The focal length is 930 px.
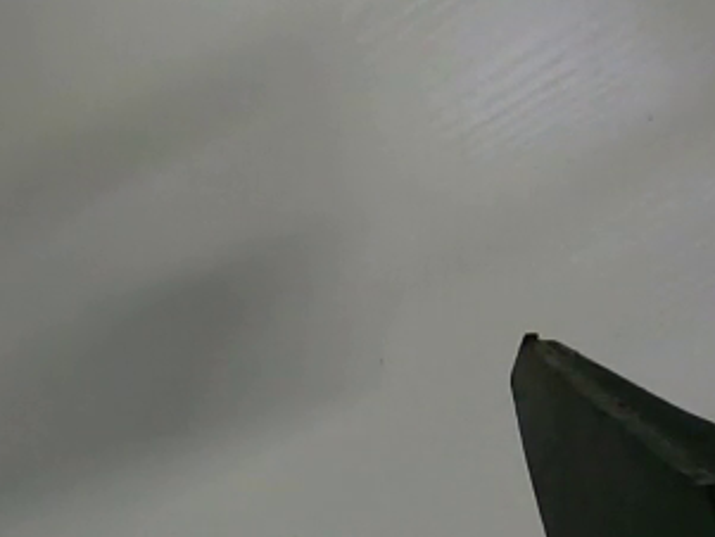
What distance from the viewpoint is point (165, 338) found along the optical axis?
0.22m

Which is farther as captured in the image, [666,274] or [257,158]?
[666,274]

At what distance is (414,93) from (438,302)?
0.181 ft

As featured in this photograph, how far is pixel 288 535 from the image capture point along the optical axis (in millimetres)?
261

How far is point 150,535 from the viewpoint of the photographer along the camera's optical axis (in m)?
0.25

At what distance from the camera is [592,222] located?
237 millimetres

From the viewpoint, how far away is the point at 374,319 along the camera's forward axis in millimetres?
235

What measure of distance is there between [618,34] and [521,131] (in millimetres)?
31

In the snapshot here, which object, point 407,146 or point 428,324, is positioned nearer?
point 407,146

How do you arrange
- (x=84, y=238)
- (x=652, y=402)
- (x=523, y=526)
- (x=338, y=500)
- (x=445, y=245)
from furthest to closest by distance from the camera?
(x=523, y=526)
(x=338, y=500)
(x=445, y=245)
(x=84, y=238)
(x=652, y=402)

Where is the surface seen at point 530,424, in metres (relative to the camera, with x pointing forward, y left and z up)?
(0.147, -0.026, -0.024)

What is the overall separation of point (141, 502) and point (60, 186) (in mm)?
91

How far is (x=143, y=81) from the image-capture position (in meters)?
0.19

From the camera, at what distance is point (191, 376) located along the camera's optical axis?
23.0 cm

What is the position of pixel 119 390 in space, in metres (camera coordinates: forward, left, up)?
(0.227, 0.059, -0.030)

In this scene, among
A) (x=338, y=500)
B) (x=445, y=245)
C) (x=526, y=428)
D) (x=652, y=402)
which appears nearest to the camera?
(x=652, y=402)

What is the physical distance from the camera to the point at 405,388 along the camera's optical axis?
9.73 inches

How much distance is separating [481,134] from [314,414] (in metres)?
0.08

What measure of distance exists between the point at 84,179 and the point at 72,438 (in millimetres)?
70

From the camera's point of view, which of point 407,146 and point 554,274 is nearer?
point 407,146

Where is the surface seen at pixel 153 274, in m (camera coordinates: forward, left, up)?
(0.215, 0.048, -0.001)

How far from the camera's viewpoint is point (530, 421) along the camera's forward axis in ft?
0.48

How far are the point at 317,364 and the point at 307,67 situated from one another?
7.7 cm
